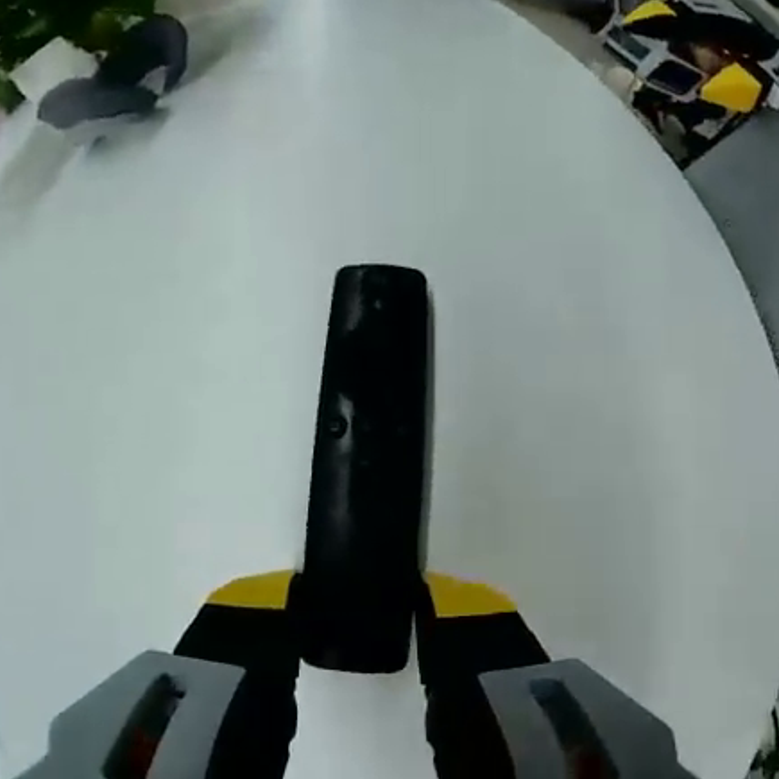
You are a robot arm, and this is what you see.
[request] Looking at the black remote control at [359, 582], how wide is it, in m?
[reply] 0.035 m.
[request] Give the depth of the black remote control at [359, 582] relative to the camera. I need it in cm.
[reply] 10.1 cm.
